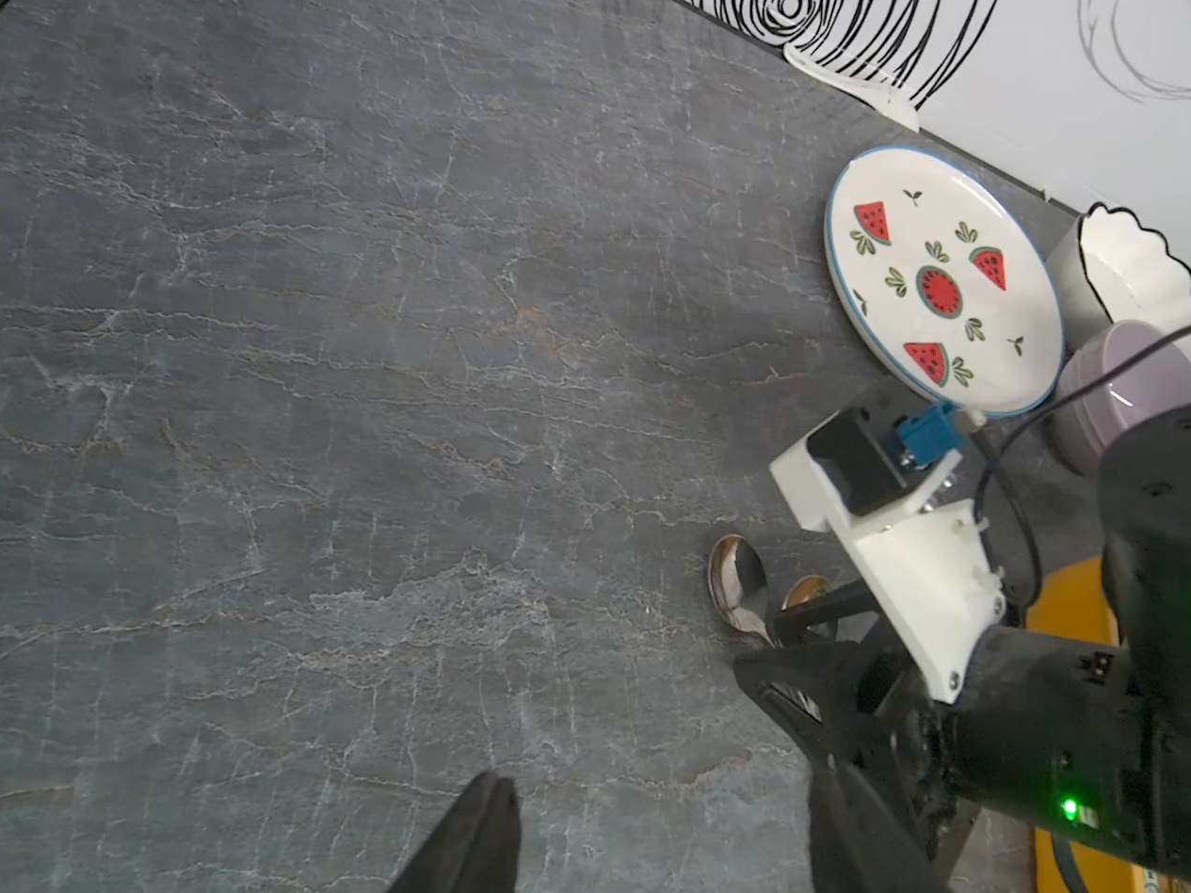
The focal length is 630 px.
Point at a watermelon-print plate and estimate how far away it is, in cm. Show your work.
Pixel: (935, 264)
Endpoints: (844, 170), (1041, 399)
Size in pixels = √((1041 − 844)² + (399 − 170)²) = 302 px
Actual size ≈ 20.3 cm
Distance = focal length × actual size ÷ size in pixels = 630 × 20.3 ÷ 302 = 42.3 cm
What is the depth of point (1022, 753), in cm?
18.9
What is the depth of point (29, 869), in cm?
20.4
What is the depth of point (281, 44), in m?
0.34
